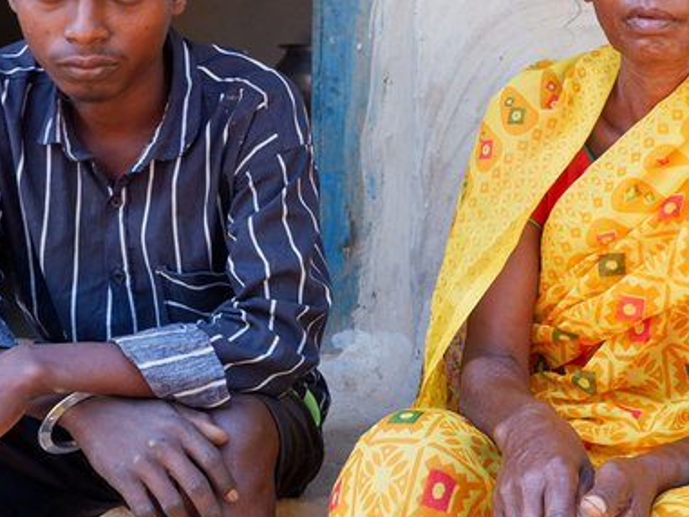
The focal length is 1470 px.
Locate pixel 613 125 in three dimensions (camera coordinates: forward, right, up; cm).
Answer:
(208, 38, 19)

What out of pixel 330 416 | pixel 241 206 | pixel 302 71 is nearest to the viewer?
pixel 241 206

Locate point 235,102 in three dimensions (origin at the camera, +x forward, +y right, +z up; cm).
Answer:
(213, -16, 23)

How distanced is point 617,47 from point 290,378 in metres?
0.64

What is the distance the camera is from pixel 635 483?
62.6 inches

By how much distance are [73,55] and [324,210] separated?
1064 mm

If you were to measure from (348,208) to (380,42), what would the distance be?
1.11ft

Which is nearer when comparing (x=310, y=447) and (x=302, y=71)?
(x=310, y=447)

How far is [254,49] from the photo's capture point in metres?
6.52

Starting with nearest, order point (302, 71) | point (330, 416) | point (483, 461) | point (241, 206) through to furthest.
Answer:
point (483, 461) → point (241, 206) → point (330, 416) → point (302, 71)

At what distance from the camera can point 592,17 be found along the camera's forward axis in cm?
280

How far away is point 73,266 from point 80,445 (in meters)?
0.35

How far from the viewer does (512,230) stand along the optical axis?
6.51ft

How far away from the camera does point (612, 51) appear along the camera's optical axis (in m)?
2.11

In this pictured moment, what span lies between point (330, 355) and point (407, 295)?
20 centimetres

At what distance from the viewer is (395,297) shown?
2.99 m

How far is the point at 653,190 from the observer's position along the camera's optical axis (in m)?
1.91

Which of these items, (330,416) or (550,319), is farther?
(330,416)

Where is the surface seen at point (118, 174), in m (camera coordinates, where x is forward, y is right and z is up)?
(2.15, -0.33, 0.12)

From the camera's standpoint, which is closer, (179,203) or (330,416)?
(179,203)

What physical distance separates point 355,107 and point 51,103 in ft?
3.06

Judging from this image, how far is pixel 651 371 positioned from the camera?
199 cm

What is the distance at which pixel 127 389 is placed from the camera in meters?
1.91
